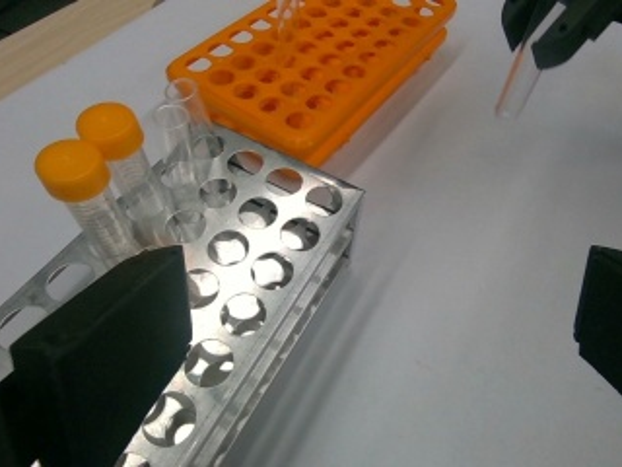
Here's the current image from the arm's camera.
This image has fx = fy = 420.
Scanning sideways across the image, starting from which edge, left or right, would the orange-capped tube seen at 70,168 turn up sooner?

Left.

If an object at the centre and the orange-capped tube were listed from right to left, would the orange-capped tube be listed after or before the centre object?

After.

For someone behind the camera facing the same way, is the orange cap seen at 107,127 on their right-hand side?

No.

